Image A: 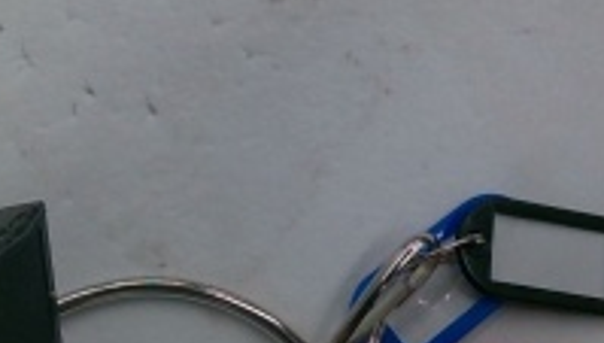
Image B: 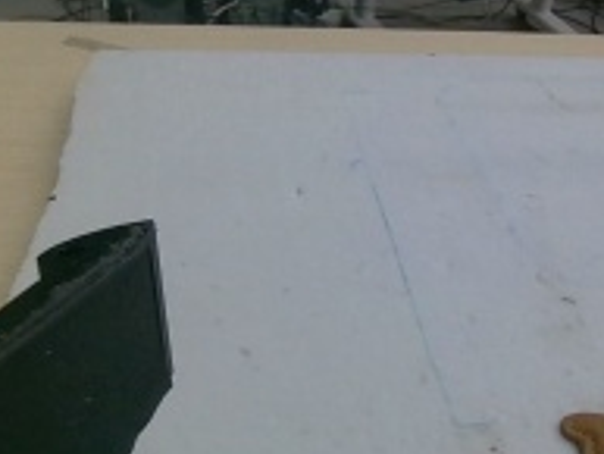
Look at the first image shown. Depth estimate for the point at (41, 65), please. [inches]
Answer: 5.7
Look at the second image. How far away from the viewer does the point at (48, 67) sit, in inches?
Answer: 15.8
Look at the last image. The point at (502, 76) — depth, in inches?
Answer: 15.2
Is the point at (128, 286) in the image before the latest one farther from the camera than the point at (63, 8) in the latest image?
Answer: No.
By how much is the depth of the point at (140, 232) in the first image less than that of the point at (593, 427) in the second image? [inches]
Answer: 2.5
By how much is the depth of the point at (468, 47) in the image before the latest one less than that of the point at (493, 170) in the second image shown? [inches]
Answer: 6.1
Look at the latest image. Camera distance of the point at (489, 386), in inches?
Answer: 8.6
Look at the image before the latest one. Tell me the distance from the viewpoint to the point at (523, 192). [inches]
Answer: 5.8
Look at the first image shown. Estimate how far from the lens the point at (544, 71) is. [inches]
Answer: 6.1
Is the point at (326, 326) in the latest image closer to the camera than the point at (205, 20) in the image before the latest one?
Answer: No.
